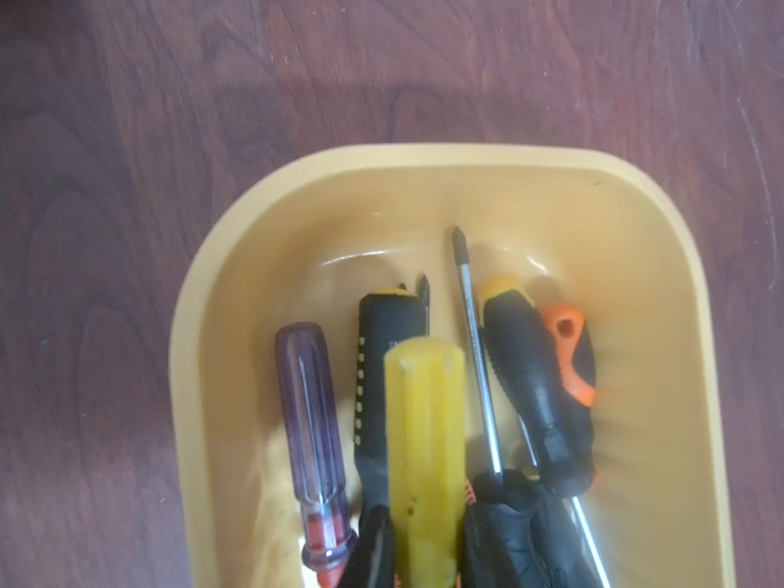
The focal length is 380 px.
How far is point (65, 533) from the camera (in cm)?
13.0
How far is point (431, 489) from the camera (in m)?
0.07
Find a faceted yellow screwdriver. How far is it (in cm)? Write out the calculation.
Location: (414, 435)
Edges: (389, 483), (464, 481)
Size in pixels = sqrt((464 - 389)^2 + (483 - 481)^2) = 75 px
True size: about 1.4 cm
Depth = focal length * true size / size in pixels = 380 * 1.4 / 75 = 7.1 cm
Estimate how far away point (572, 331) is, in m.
0.17
